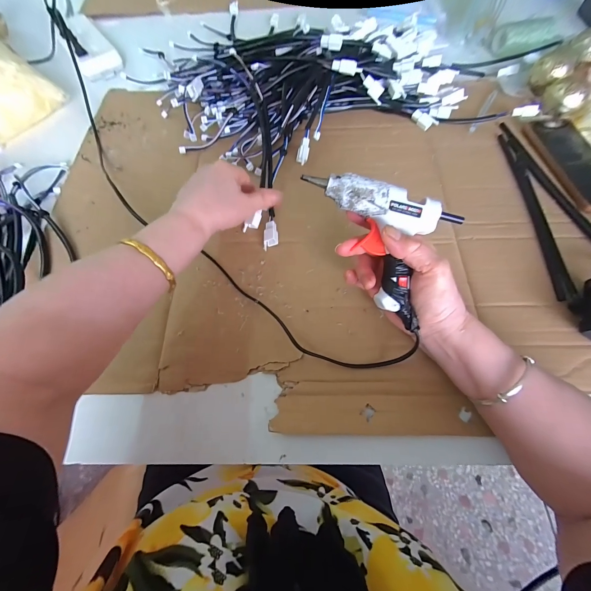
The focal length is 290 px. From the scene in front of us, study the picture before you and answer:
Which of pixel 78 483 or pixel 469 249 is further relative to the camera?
pixel 78 483

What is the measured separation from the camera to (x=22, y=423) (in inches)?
6.81

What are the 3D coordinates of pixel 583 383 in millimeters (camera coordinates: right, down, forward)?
(290, 88, 289)

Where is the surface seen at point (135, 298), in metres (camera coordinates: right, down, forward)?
(-0.130, 0.003, 0.234)

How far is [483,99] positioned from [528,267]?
329mm

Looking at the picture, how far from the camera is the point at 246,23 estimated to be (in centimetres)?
61.9

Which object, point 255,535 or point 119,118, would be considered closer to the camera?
point 255,535

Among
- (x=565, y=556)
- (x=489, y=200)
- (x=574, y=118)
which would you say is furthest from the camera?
(x=574, y=118)

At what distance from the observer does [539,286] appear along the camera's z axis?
32.6cm

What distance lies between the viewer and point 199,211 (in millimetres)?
275

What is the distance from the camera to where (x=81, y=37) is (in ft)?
1.831

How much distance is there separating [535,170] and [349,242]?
1.125ft

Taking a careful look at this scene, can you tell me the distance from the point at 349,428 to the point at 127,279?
24.0 centimetres

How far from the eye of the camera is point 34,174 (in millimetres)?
416

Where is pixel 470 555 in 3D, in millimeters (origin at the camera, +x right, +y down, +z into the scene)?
(505, 750, 828)

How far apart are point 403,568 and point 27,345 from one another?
11.12 inches

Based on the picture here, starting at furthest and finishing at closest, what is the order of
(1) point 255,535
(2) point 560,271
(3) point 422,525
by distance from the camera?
1. (3) point 422,525
2. (2) point 560,271
3. (1) point 255,535

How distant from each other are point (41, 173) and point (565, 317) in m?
0.703

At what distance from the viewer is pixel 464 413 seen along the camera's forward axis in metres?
0.281

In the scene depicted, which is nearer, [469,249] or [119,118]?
[469,249]

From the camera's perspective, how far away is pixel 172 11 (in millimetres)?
650

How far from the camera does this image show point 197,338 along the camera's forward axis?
0.312 metres

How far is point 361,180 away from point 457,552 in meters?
1.104
